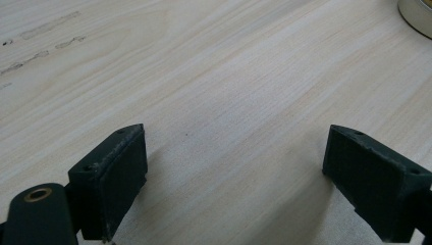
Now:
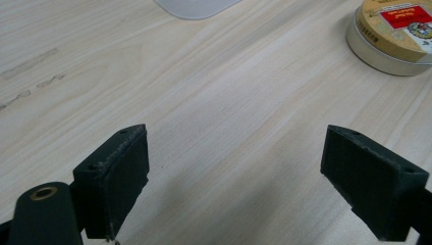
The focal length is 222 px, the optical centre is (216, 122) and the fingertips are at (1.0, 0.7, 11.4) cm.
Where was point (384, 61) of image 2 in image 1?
out of view
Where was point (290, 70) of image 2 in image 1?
[334, 40]
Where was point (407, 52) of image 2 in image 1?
out of view
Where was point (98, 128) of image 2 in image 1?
[117, 90]
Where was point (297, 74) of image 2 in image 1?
[341, 44]
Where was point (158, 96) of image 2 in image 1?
[183, 61]
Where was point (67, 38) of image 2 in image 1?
[90, 2]
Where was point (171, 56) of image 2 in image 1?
[199, 22]
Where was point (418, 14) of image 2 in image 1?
out of view
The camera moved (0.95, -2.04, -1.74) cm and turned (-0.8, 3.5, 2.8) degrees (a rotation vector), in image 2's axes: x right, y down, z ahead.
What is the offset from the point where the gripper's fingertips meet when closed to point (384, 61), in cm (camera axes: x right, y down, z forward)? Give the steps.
Same point in image 1: out of view, so can't triangulate
Depth ≈ 15.8 cm
Right of the camera ≈ 12.1 cm
Down from the camera ≈ -4.4 cm
Offset = (right, down, depth) - fingertips = (12.1, -4.4, 15.8) - (1.0, 0.7, 11.4) = (11.1, -5.1, 4.4) cm
Would the fingertips close on that exact spot? no
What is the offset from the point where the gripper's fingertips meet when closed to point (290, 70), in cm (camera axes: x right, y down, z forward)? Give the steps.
Same point in image 1: (334, 40)
Lens distortion: small
With the camera's turn undone = (334, 40) rotated by (0.8, -3.5, -2.8) degrees = (314, 34)
Shift in y = 34 - 70 = -36 px
Pixels from centre = 34 - 122 = -88 px
Depth = (focal length × move down - pixels from centre × move ahead) / shift = (222 × (-2.04) - (-88) × (-1.74)) / (-36) = (-452.88 - 153.12) / (-36) = -606 / (-36) = 16.8 cm
Right of the camera = (x - centre x) × depth / focal length = (290 - 216) × 16.8 / 222 = 5.6 cm
Down from the camera = (y - centre y) × depth / focal length = (70 - 122) × 16.8 / 222 = -3.9 cm
Offset = (right, down, depth) - fingertips = (5.6, -3.9, 16.8) - (1.0, 0.7, 11.4) = (4.6, -4.6, 5.4) cm
Would the fingertips close on that exact spot? no
